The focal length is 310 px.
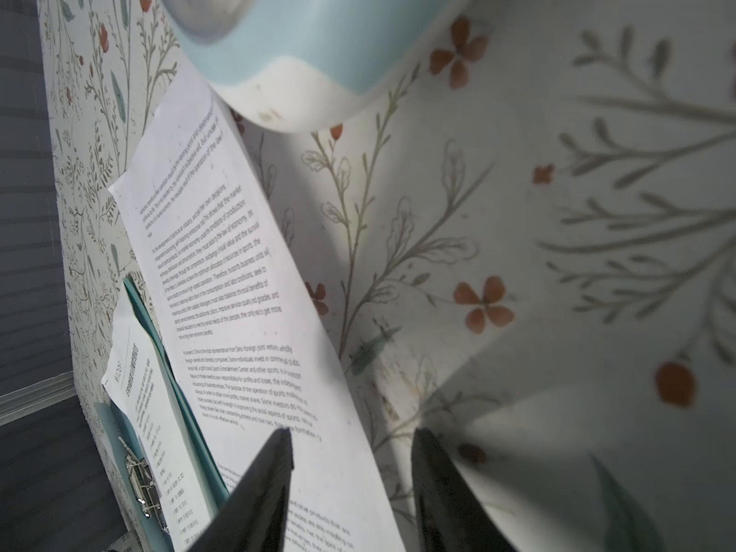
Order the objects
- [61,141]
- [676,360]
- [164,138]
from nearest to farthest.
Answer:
[676,360] → [164,138] → [61,141]

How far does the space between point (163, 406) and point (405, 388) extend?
0.271 metres

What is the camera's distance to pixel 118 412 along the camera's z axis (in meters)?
0.414

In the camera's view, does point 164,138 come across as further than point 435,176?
Yes

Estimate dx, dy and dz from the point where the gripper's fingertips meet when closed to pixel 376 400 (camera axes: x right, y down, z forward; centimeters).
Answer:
(0.8, -0.8, 1.4)

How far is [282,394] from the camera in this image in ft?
0.480

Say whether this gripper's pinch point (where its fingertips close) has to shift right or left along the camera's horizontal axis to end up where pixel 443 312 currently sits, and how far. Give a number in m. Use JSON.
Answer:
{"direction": "right", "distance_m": 0.026}

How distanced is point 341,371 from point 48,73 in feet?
1.385

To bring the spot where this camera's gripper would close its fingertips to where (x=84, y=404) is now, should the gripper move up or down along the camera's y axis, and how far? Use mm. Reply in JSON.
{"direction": "down", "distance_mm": 236}

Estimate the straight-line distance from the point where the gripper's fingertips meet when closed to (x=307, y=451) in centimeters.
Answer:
6.0

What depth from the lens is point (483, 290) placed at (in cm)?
7.8

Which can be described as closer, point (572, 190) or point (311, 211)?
point (572, 190)

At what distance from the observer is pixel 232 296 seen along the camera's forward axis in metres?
0.153

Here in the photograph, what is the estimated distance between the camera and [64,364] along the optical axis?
2.439 ft

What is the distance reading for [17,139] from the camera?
14.29 inches

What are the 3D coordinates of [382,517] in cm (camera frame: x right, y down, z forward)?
(0.5, 8.6, 12.1)

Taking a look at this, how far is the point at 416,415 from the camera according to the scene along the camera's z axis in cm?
10.0

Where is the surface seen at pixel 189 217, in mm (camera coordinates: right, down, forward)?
(-98, -30, 164)

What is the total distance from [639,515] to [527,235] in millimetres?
59

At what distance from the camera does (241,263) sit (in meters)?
0.142

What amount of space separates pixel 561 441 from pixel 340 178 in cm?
8.7

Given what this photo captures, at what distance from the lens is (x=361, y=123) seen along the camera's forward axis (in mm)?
88

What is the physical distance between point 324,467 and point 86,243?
0.391 metres

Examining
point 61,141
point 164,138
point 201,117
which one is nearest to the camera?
point 201,117

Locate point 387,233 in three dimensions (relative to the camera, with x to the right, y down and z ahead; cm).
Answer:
(0.5, -1.2, 9.1)

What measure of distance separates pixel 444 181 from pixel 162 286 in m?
0.215

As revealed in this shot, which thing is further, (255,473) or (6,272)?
(6,272)
